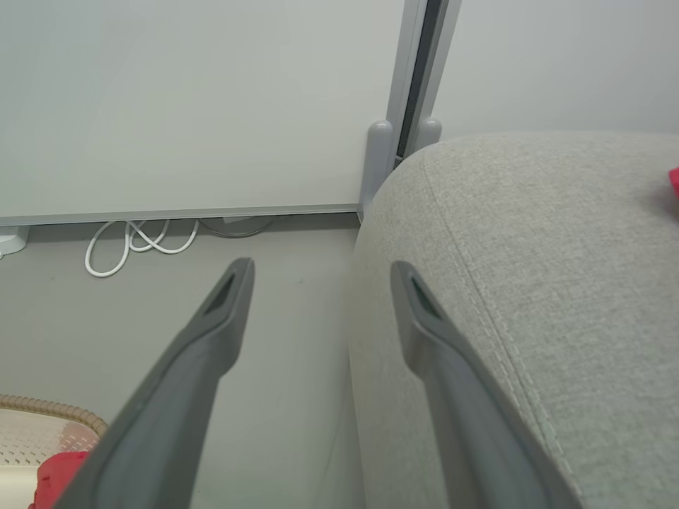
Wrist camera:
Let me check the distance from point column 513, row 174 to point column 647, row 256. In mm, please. 92 mm
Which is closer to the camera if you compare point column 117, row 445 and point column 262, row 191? Point column 117, row 445
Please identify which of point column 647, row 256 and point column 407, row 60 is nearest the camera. Point column 647, row 256
